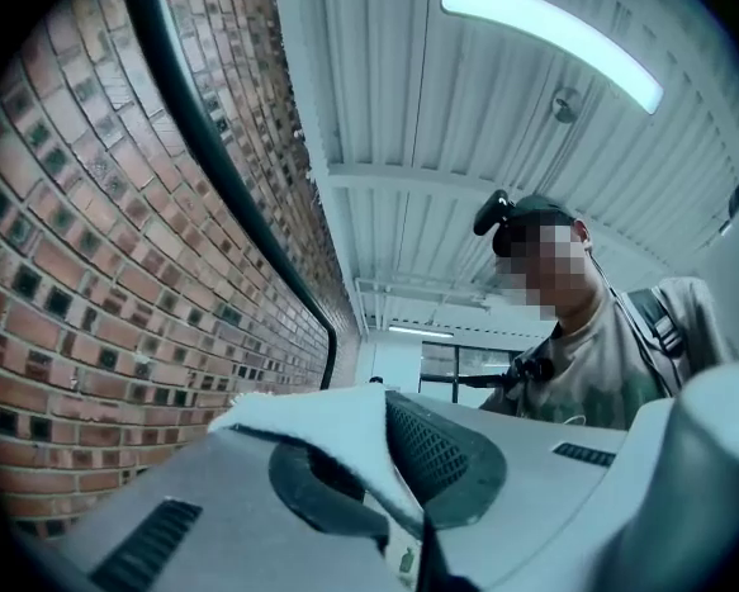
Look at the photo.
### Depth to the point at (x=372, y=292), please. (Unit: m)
2.54

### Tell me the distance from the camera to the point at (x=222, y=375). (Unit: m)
0.56

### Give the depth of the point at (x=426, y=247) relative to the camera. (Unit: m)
2.07

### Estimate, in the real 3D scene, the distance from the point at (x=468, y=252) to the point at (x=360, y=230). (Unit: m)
1.24

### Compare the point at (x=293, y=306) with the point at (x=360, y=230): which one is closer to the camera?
point at (x=293, y=306)

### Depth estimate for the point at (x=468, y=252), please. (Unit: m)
1.99

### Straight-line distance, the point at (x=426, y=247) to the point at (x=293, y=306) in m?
1.60

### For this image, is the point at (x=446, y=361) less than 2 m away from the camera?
no

